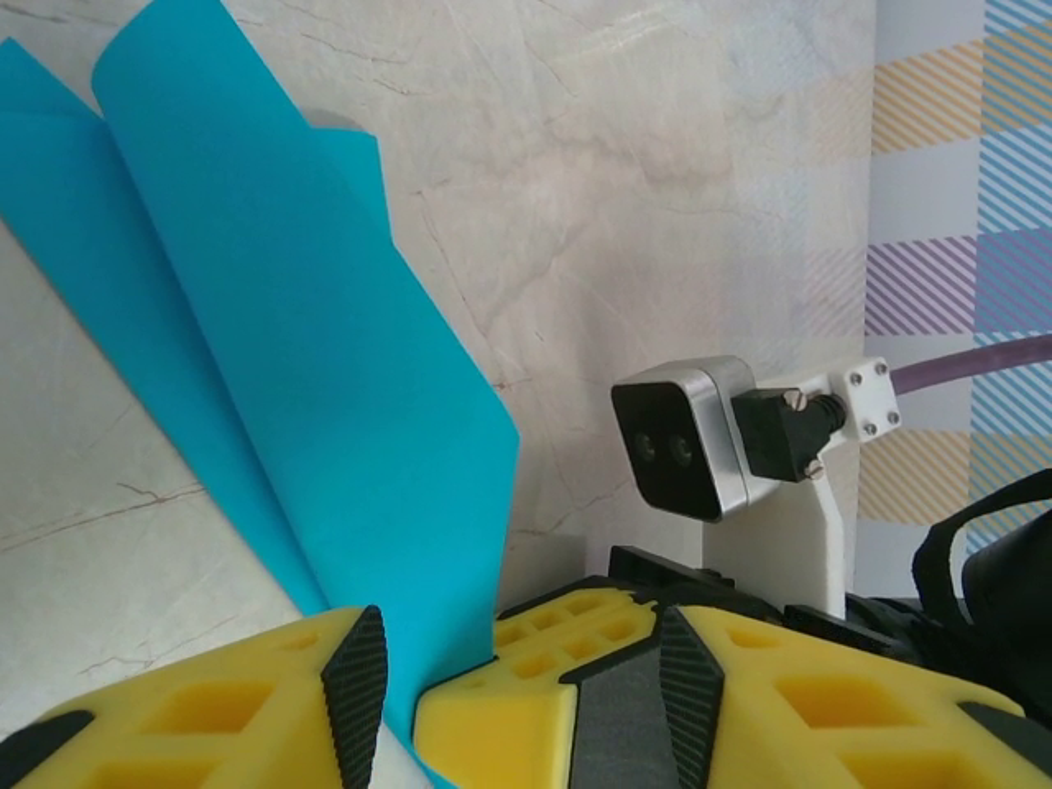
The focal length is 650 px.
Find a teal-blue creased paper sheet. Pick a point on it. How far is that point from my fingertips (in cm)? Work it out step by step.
Where the fingertips would meet: at (522, 640), depth ~ 9.3 cm
Teal-blue creased paper sheet: at (206, 229), depth ~ 11.4 cm
Ahead = object depth - fingertip depth = 11.4 - 9.3 = 2.1 cm
Right of the fingertips ~ -5.6 cm
Down from the fingertips ~ -6.5 cm
Straight-line distance = sqrt(ahead**2 + right**2 + down**2) = sqrt(2.1**2 + (-5.6)**2 + (-6.5)**2) = 8.8 cm
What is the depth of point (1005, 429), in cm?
54.0
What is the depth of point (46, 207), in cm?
10.0
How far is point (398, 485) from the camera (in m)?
0.144
